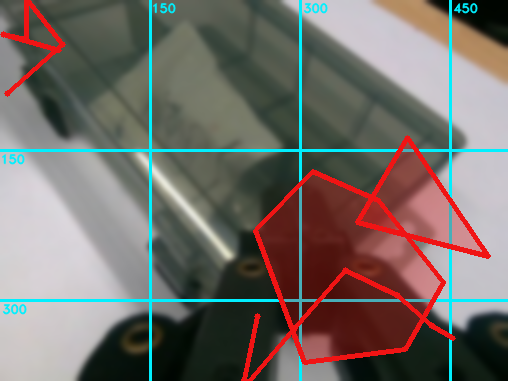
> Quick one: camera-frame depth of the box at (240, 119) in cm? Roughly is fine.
15cm
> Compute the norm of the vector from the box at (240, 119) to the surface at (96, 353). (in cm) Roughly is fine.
11cm
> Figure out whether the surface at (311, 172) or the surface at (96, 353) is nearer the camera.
the surface at (96, 353)
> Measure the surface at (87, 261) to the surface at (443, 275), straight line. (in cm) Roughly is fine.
17cm
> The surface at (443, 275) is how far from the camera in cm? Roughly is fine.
17cm
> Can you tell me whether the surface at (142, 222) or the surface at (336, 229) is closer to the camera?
the surface at (336, 229)
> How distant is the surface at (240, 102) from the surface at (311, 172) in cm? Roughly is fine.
6cm
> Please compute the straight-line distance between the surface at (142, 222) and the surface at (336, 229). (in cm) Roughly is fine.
11cm
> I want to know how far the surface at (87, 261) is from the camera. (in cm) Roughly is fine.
15cm
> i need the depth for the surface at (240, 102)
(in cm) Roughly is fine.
15cm
